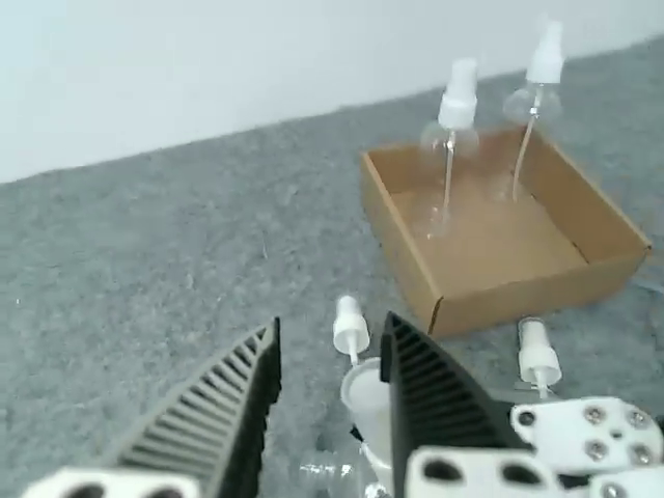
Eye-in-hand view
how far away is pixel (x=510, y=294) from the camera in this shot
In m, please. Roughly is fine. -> 0.27 m.
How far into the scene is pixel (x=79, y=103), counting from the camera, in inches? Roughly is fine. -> 16 in.
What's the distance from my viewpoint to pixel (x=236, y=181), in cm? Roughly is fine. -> 36 cm.
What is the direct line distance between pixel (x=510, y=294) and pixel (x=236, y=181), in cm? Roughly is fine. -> 22 cm.
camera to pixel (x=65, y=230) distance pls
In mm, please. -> 346 mm.
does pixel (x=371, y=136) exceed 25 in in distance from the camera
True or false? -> False.
